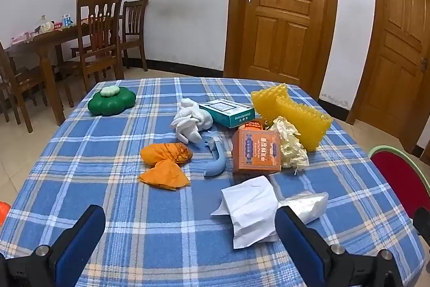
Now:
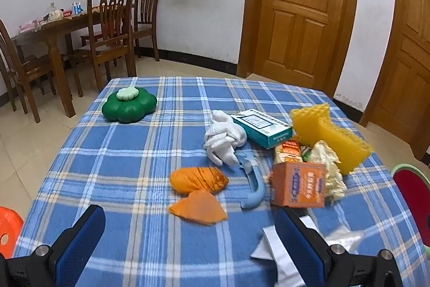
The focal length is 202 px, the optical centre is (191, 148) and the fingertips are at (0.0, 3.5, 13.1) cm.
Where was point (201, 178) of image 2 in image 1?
[166, 150]
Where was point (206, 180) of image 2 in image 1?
[171, 152]
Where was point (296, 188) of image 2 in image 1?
[250, 151]
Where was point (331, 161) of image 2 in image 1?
[289, 133]
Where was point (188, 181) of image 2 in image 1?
[155, 153]
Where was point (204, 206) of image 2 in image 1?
[169, 174]
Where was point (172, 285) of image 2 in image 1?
[137, 240]
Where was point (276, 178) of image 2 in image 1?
[234, 148]
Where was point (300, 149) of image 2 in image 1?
[264, 129]
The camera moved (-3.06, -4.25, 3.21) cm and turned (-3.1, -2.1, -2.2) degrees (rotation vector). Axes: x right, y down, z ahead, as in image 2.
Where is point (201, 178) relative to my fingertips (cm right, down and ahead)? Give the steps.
In image 1: (166, 150)
Lens distortion: small
Corrected for the turn = (166, 150) rotated by (3.1, 2.1, 2.2) degrees = (174, 138)
Disparity in y = 138 - 178 = -40 px
Pixels from centre = 138 - 148 = -10 px
Depth = (focal length * move down - pixels from centre * move ahead) / disparity = (202 * (-4.25) - (-10) * 3.21) / (-40) = (-858.5 - (-32.1)) / (-40) = -826.4 / (-40) = 20.7 cm
Right of the camera = (x - centre x) * depth / focal length = (201 - 191) * 20.7 / 202 = 1.0 cm
Down from the camera = (y - centre y) * depth / focal length = (178 - 148) * 20.7 / 202 = 3.1 cm
Offset = (right, down, depth) - fingertips = (1.0, 3.1, 20.7) - (0.0, 3.5, 13.1) = (1.0, -0.4, 7.6) cm
Between the fingers? no
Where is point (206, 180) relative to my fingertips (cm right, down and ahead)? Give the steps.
In image 1: (171, 152)
Lens distortion: small
Corrected for the turn = (171, 152) rotated by (3.1, 2.1, 2.2) degrees = (179, 140)
Disparity in y = 140 - 180 = -40 px
Pixels from centre = 140 - 148 = -8 px
Depth = (focal length * move down - pixels from centre * move ahead) / disparity = (202 * (-4.25) - (-8) * 3.21) / (-40) = (-858.5 - (-25.68)) / (-40) = -832.82 / (-40) = 20.8 cm
Right of the camera = (x - centre x) * depth / focal length = (206 - 191) * 20.8 / 202 = 1.5 cm
Down from the camera = (y - centre y) * depth / focal length = (180 - 148) * 20.8 / 202 = 3.3 cm
Offset = (right, down, depth) - fingertips = (1.5, 3.3, 20.8) - (0.0, 3.5, 13.1) = (1.5, -0.2, 7.7) cm
Between the fingers? no
